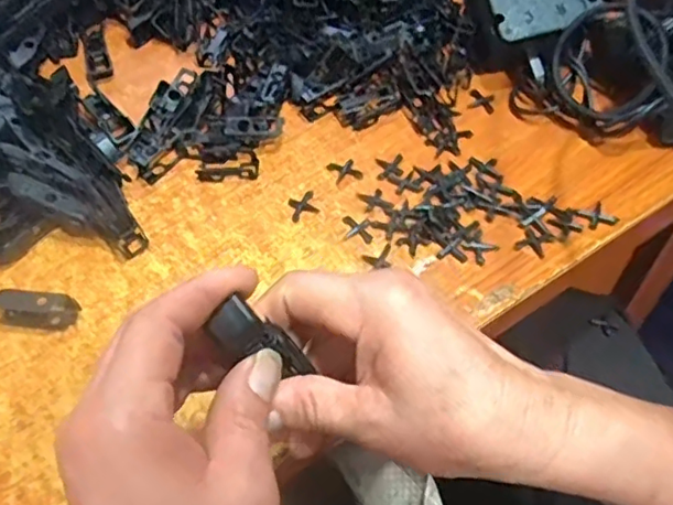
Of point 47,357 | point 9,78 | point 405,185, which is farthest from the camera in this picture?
point 9,78

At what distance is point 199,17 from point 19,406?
1.103 feet

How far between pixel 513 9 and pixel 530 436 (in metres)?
0.305

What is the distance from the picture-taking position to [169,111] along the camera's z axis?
1.468 feet

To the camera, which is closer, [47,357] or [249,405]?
[249,405]

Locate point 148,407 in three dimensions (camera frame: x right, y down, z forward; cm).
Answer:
(-5.9, 4.8, 20.0)

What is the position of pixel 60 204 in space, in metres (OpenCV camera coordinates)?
(-0.167, -0.029, 0.385)

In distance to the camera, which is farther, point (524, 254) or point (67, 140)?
point (67, 140)

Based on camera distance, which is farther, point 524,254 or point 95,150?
point 95,150

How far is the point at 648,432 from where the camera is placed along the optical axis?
0.255m

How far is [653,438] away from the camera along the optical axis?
254 millimetres

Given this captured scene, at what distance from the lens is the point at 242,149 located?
436 mm

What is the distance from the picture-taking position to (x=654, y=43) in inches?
16.14

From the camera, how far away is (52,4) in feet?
1.632

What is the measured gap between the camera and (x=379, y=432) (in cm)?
24.6

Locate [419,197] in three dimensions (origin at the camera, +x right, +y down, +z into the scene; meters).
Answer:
(0.051, -0.034, 0.408)

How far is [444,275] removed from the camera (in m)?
0.377

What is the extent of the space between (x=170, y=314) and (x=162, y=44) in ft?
1.172

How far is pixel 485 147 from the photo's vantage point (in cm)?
43.2

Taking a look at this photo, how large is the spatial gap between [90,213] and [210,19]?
8.72 inches

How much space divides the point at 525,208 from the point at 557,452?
19.0 centimetres

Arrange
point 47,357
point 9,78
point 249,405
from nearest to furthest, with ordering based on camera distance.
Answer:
point 249,405 → point 47,357 → point 9,78

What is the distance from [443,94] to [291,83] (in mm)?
108
